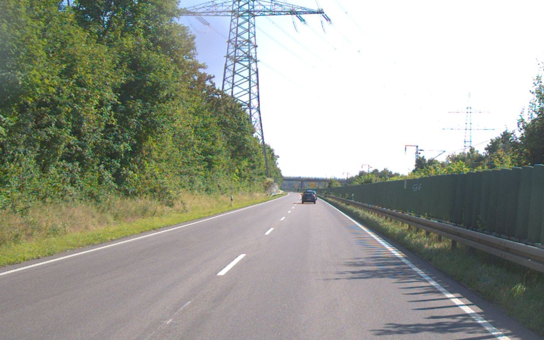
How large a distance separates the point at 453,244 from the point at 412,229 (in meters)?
7.47

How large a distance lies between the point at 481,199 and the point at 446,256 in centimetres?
138

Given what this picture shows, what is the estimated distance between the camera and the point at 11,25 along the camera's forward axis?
22298 millimetres

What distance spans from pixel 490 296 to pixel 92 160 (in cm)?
2342

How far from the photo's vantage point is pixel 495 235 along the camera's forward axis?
1324cm

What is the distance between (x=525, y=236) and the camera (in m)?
11.5

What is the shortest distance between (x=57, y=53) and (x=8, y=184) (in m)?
7.17

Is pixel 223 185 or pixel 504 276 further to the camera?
pixel 223 185

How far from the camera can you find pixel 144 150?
3731 centimetres

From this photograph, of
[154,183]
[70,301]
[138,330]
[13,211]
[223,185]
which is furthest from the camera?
[223,185]

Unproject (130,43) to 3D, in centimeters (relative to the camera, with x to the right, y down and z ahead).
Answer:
(-707, -604, 3600)

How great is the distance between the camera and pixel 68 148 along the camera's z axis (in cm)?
3091

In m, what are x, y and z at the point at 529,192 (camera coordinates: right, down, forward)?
(4.37, 0.37, 11.52)

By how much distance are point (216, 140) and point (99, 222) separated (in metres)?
41.1

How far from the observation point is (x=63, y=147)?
92.1 ft

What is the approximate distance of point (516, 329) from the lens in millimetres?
7673

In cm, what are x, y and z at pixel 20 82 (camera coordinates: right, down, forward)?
(-742, -244, 2144)

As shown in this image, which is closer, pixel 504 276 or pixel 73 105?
pixel 504 276

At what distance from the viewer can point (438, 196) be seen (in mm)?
19479

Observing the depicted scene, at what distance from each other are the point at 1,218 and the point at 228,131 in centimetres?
5356

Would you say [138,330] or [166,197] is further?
[166,197]

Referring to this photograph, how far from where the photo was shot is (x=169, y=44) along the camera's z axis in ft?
127

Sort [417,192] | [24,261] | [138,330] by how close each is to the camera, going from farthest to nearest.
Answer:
[417,192]
[24,261]
[138,330]
